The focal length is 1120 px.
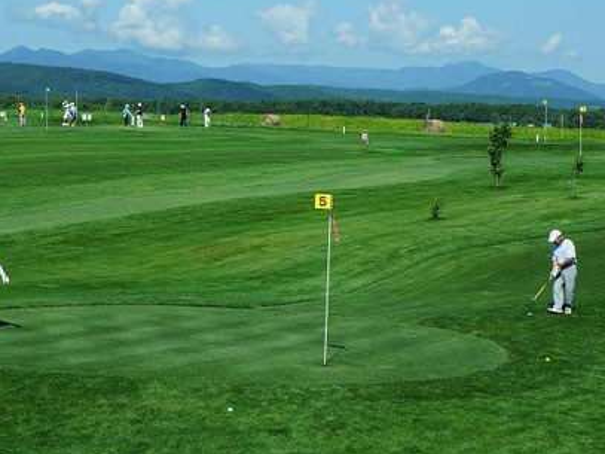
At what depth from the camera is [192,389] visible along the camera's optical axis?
65.1 feet

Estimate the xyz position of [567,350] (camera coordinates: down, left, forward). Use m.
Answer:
(2.72, -5.85, 25.19)

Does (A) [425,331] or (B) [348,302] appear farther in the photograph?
(B) [348,302]

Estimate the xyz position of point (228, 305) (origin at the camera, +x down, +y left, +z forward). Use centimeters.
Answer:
(210, 198, 3002)

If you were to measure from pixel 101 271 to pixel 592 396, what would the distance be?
69.5 feet

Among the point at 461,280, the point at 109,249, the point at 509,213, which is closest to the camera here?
the point at 461,280

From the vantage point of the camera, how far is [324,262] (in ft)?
126

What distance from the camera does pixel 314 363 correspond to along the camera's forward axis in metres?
22.1

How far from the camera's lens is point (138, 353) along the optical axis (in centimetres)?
2239

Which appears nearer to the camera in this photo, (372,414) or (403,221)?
(372,414)

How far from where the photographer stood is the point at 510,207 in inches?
2105

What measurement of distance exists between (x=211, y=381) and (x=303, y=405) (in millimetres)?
1952

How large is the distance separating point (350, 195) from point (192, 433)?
40.6 meters

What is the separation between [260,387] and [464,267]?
782 inches

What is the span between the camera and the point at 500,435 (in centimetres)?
1858

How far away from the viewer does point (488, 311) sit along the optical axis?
97.2ft

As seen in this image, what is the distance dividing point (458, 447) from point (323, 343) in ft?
22.3

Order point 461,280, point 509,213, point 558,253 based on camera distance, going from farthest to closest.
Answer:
point 509,213, point 461,280, point 558,253

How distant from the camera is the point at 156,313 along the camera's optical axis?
89.6 ft

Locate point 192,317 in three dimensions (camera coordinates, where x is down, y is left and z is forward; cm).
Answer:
(217, 263, 2687)

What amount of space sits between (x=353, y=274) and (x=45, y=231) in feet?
50.3

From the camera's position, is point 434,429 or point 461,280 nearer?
point 434,429

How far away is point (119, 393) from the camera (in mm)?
19623
